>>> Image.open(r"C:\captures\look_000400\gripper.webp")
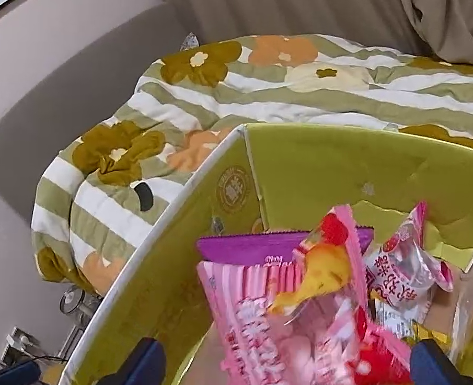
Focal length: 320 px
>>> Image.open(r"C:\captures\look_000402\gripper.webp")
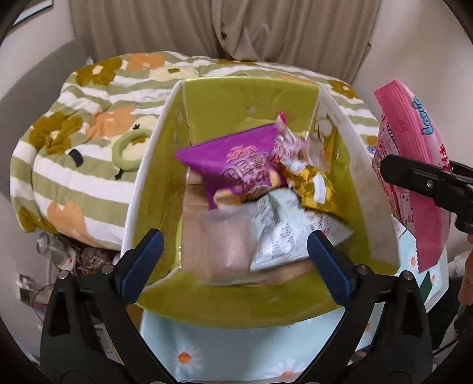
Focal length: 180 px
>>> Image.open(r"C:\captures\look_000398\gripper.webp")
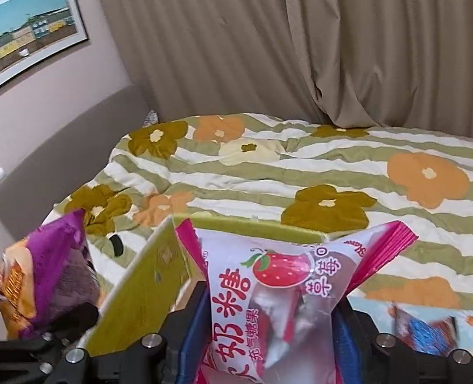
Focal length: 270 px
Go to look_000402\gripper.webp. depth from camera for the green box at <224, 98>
28.4cm

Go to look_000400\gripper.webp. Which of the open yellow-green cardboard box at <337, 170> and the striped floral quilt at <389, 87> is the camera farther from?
the striped floral quilt

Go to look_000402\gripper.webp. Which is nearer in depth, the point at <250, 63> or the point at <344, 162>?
the point at <344, 162>

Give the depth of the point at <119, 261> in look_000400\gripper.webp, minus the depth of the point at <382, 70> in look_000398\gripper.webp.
-20.0cm

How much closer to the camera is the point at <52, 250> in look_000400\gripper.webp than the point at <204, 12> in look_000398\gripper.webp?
31.6cm

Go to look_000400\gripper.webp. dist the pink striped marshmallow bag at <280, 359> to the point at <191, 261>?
15.2cm

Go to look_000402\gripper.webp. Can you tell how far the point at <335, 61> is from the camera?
104.0cm

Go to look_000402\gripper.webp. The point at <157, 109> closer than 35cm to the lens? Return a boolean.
false

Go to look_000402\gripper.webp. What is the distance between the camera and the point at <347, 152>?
23.0cm

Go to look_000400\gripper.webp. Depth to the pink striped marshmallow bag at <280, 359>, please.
14.4cm

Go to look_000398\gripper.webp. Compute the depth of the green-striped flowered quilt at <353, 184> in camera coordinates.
80.6cm

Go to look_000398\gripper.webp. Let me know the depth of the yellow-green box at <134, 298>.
35.4cm

